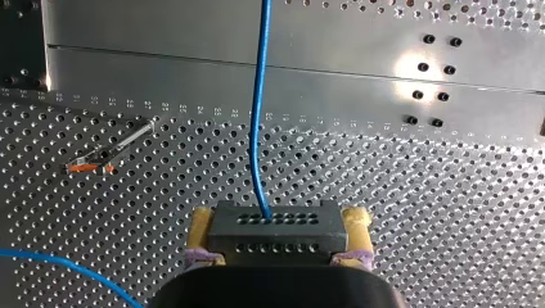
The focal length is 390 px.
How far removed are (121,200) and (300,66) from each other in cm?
27.1

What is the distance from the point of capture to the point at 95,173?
0.469m

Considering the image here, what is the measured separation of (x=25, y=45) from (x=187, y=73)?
17.4 centimetres

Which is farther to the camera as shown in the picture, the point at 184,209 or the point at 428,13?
the point at 184,209

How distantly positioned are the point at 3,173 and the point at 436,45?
1.725 feet

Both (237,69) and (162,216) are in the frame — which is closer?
(237,69)

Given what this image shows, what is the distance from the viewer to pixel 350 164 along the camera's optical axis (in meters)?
0.470

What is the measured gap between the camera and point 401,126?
456 mm

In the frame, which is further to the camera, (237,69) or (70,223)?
(70,223)

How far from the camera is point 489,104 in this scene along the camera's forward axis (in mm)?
449

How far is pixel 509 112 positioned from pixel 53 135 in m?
0.532

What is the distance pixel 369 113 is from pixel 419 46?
0.089 meters

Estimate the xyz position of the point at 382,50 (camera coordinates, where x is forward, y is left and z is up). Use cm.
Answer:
(43.0, -12.0, 12.7)

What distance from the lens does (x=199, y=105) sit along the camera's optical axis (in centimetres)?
44.6

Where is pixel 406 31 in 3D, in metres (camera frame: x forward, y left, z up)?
(0.424, -0.145, 0.146)

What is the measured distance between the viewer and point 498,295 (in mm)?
528

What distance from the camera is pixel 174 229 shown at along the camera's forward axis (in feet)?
1.623

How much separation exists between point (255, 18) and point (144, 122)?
0.565 ft

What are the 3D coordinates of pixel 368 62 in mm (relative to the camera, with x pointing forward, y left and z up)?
(433, -105, 115)

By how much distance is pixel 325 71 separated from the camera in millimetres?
436

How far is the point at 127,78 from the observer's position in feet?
1.429
